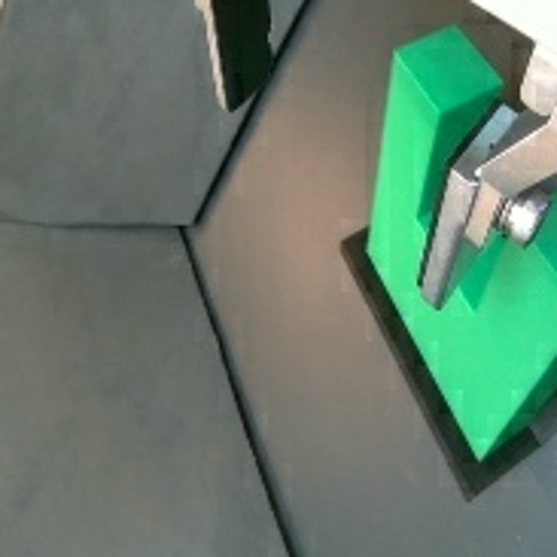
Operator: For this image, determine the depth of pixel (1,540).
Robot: About 354 mm
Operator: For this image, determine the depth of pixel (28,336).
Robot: About 420 mm
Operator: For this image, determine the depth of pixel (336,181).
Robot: About 320 mm
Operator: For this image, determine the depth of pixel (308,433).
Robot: About 327 mm
